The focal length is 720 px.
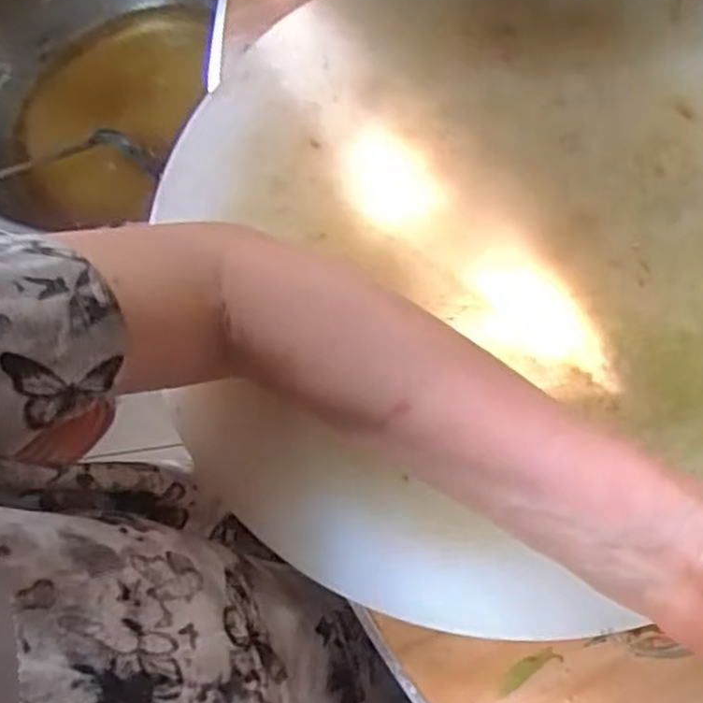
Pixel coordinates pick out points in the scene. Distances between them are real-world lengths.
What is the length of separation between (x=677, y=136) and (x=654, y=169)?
0.026 m

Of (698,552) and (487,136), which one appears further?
(487,136)

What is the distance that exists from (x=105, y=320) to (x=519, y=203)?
22.0cm

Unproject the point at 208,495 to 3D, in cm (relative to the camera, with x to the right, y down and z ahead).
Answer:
(-7.2, 8.0, 41.7)

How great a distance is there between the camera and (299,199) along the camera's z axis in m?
0.429

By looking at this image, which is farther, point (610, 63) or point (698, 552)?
point (610, 63)

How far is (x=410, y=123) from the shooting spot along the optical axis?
42.7cm

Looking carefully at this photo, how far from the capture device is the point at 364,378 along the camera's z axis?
1.004 ft

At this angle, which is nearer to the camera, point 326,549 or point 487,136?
point 326,549

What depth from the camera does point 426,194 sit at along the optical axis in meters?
0.412

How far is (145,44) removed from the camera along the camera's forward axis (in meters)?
0.837

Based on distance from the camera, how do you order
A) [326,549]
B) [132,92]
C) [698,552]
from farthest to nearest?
[132,92]
[326,549]
[698,552]

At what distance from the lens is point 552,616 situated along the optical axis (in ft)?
1.054

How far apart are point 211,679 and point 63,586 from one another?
0.232 feet

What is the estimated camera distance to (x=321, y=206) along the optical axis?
425 millimetres

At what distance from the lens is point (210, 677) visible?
0.298 m

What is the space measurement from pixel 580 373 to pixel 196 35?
0.652 m

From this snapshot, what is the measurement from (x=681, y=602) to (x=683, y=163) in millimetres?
256

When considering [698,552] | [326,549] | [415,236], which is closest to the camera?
[698,552]

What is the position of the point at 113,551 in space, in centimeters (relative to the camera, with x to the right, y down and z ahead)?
(-8.4, 7.5, 29.3)

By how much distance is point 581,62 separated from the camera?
0.415 meters

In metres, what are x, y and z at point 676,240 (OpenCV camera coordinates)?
(0.180, -0.061, 0.369)

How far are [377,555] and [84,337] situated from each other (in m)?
0.162
